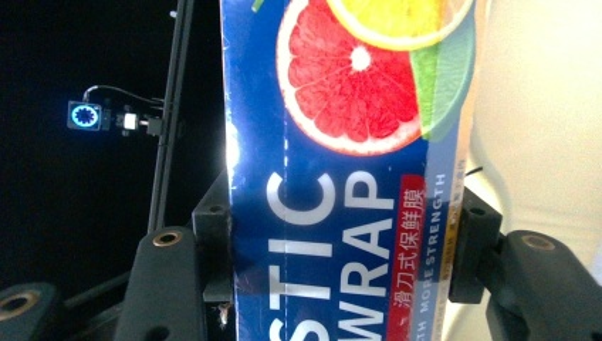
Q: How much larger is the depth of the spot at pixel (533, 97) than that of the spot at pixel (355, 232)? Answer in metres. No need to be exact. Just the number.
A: 0.21
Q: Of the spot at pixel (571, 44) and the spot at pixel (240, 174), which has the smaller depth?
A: spot at pixel (240, 174)
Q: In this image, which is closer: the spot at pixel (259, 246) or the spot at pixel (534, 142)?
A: spot at pixel (259, 246)
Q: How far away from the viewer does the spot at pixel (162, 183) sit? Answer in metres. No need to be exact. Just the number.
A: 0.89
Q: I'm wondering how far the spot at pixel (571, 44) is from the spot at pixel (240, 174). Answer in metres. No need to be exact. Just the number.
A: 0.33
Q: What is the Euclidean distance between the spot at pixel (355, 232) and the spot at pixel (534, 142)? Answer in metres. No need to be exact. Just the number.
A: 0.29
